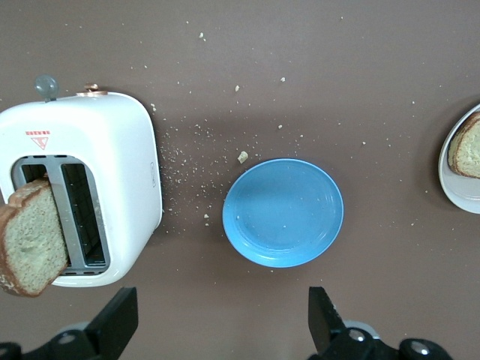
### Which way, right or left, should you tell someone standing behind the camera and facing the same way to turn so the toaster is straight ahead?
left

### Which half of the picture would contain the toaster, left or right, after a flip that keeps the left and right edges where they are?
left

